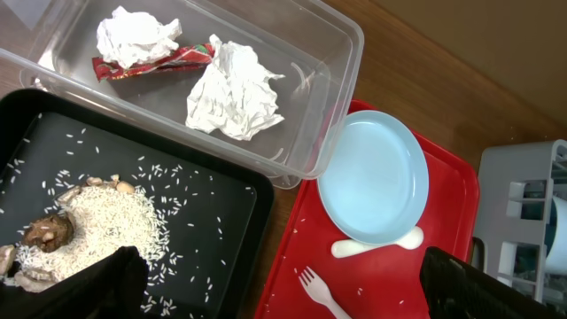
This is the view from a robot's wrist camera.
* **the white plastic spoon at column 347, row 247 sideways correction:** right: 8.5 cm
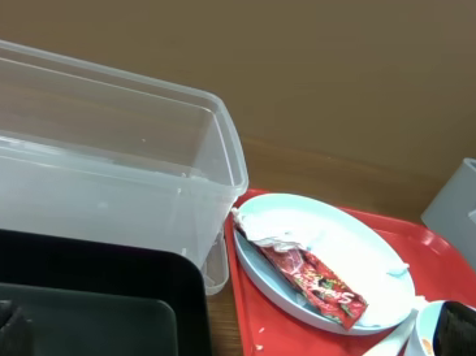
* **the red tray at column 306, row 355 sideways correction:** right: 5.6 cm
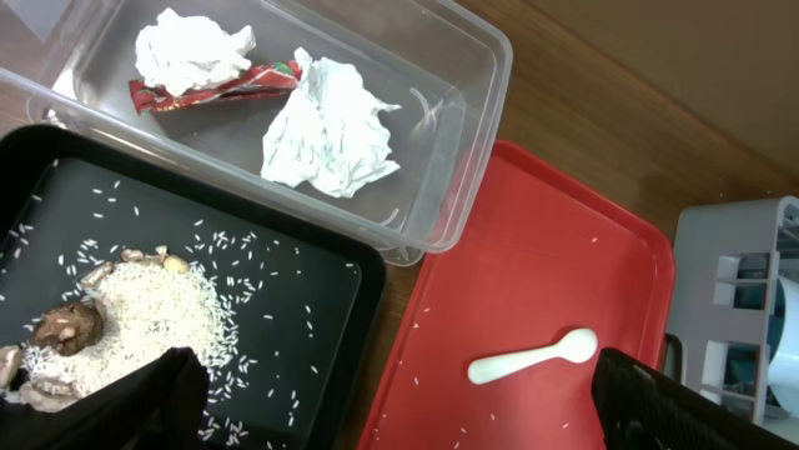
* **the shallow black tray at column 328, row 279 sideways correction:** left: 6.0 cm
